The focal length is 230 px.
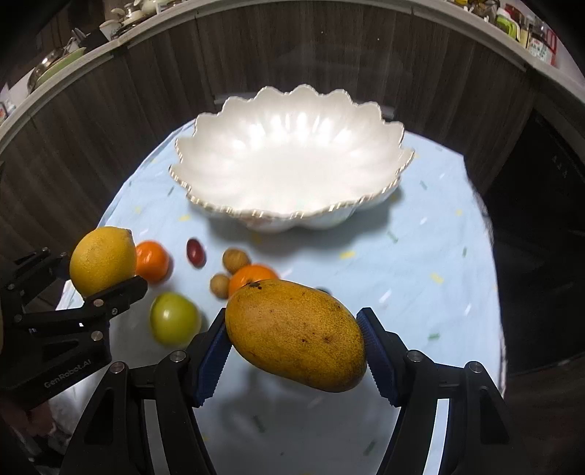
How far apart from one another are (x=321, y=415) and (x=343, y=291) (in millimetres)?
113

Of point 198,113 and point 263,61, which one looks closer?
point 263,61

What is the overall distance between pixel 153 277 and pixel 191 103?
748 millimetres

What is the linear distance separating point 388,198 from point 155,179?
1.107ft

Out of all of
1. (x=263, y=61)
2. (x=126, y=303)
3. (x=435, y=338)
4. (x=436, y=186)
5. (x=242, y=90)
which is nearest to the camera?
(x=126, y=303)

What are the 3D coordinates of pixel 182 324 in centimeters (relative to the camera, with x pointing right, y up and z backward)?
(-8.8, -5.7, -15.4)

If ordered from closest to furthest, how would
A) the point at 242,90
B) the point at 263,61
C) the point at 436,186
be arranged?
the point at 436,186
the point at 263,61
the point at 242,90

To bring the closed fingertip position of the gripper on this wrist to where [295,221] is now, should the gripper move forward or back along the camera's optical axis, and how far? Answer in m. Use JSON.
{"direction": "forward", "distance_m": 0.051}

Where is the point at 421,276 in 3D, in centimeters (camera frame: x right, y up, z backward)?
(12.7, -2.4, -20.2)

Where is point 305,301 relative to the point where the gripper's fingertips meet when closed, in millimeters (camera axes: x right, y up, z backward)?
(4, 14, 28)

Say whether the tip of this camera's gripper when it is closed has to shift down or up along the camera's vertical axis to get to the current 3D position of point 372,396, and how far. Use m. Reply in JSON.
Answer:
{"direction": "down", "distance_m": 0.083}

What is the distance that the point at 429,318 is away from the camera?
179 millimetres

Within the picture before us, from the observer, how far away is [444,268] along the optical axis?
0.203 m

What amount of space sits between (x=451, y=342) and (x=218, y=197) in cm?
29.2

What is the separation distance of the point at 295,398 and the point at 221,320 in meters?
0.106

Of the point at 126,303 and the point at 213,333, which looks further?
the point at 126,303

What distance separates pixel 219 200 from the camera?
24.3 centimetres

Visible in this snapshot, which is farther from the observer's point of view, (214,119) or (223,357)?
(214,119)

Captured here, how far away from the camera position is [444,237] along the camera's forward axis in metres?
0.223

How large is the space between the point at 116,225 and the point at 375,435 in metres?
0.394

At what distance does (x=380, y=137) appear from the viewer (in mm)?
258

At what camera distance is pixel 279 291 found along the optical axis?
0.103 metres

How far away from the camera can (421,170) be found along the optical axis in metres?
0.284

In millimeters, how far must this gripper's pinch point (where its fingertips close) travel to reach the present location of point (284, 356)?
41

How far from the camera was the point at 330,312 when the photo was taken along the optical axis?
10.0 centimetres

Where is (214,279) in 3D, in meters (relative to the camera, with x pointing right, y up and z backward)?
(-0.073, -0.025, -0.194)

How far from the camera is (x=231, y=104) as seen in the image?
0.286 meters
